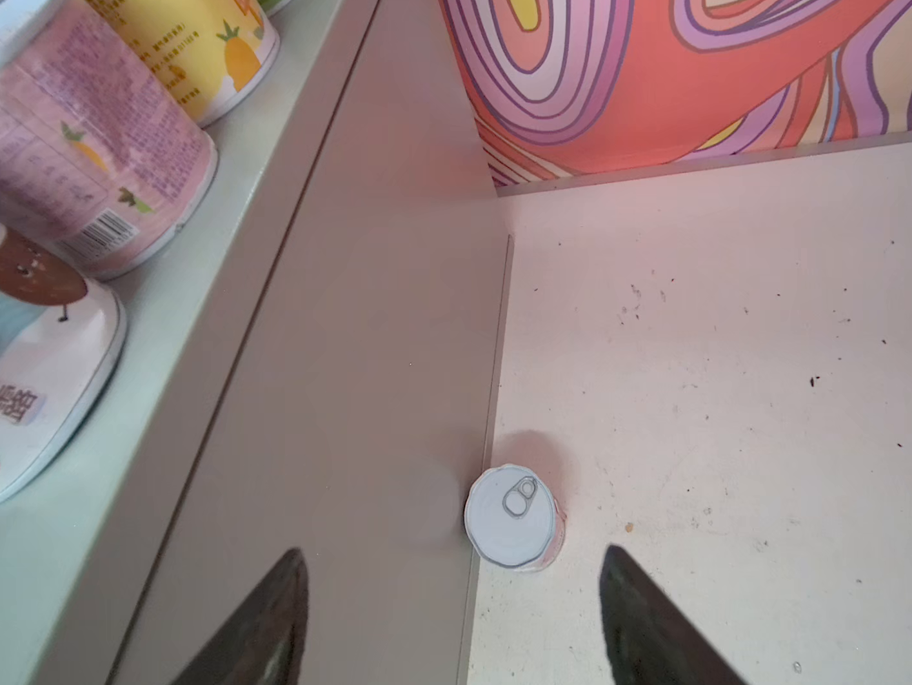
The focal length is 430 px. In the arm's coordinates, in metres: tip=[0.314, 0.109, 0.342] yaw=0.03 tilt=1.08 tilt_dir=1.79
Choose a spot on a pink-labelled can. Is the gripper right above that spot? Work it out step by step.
Pink-labelled can: at (511, 517)
Spot straight below the gripper: (573, 612)
Offset right in the picture: about -0.033 m
Offset up in the picture: about 0.061 m
Picture right, in the arm's axes = (cos(yaw), sin(yaw)) = (cos(0.03), sin(0.03)) = (1.000, 0.030)
Picture up, in the arm's axes = (-sin(yaw), cos(yaw)) = (-0.030, 1.000)
Move = offset right * picture right + offset up * picture up = -0.033 * (1.000, 0.030) + 0.061 * (-0.030, 1.000) = (-0.035, 0.060) m
Goal = tip + move = (0.314, 0.109) + (-0.035, 0.060) = (0.279, 0.169) m
Length of the move = sqrt((-0.035)^2 + 0.060^2) = 0.069 m
Lined up (within 0.02 m)? 0.069 >= 0.02, so no
